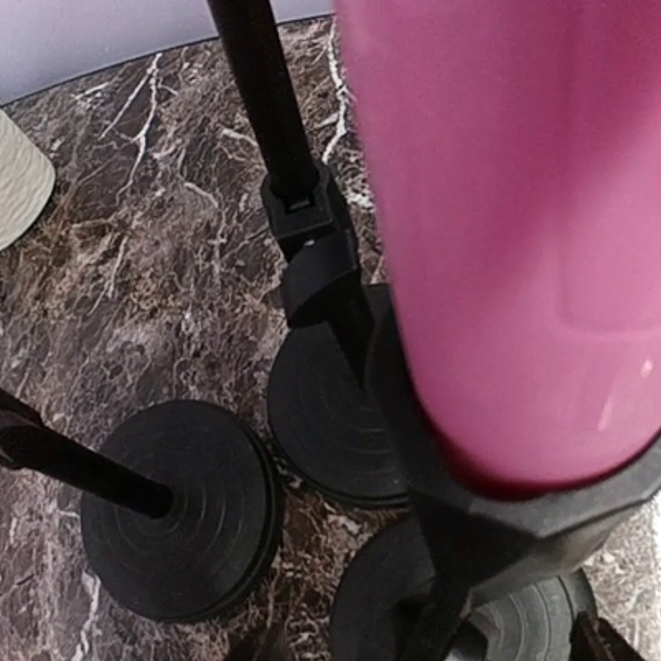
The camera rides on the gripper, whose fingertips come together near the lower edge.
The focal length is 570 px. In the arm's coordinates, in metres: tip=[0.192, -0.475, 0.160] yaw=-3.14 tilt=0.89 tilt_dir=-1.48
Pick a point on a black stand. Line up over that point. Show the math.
Black stand: at (183, 543)
Spot straight below the gripper: (465, 631)
Offset right in the picture: about -0.126 m
Offset up in the picture: about 0.035 m
Picture right, in the arm's axes = (cos(yaw), sin(yaw)) = (cos(-3.14), sin(-3.14)) = (-1.000, -0.002)
Picture up, in the arm's axes = (-sin(yaw), cos(yaw)) = (0.002, -1.000)
Move = offset right * picture right + offset up * picture up = -0.126 * (-1.000, -0.002) + 0.035 * (0.002, -1.000) = (0.126, -0.035) m
Goal = tip + move = (0.192, -0.475) + (0.126, -0.035) = (0.318, -0.510) m
Distance to move = sqrt(0.126^2 + (-0.035)^2) = 0.131 m
Lined up already (within 0.02 m)? 0.131 >= 0.02, so no
